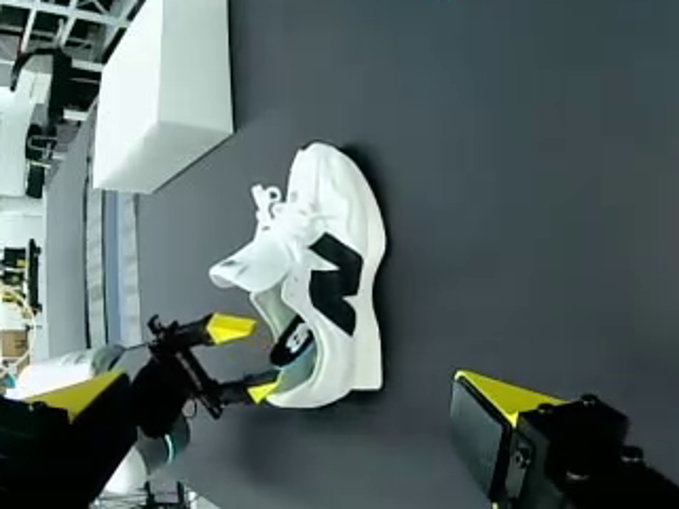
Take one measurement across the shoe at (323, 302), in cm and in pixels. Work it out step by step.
Actual size ≈ 24.2 cm
Edges: (271, 188), (363, 390)
Size in the image = √((363 − 271)² + (390 − 188)²) = 222 px
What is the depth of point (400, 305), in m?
0.45
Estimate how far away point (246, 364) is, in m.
0.67
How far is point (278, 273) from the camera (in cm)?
42.1
